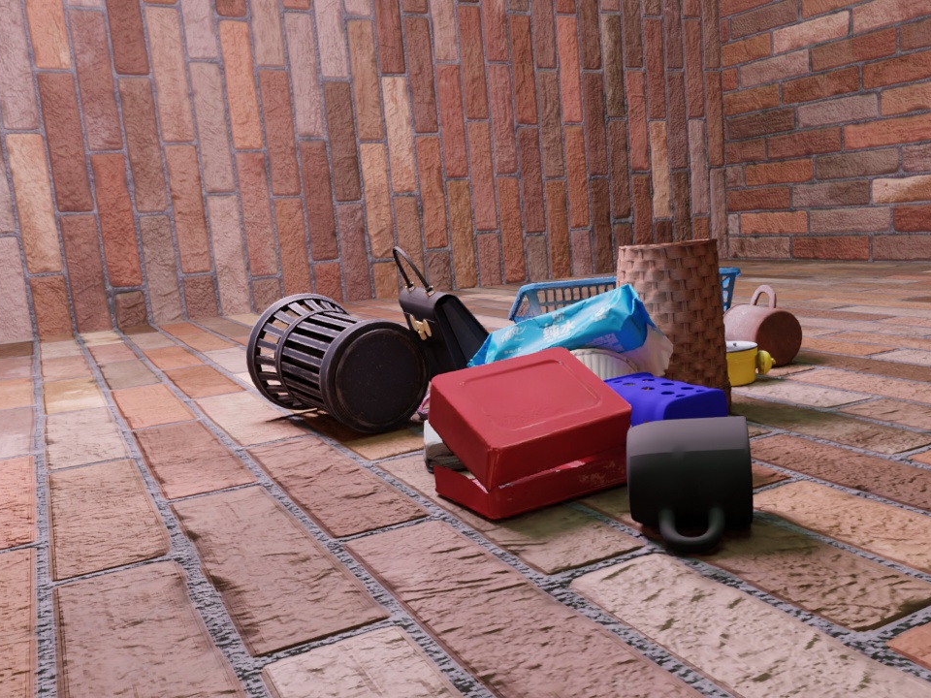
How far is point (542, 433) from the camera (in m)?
0.753
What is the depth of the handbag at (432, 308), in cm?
111.7
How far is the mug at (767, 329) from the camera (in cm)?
138.5
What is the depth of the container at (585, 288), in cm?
151.1
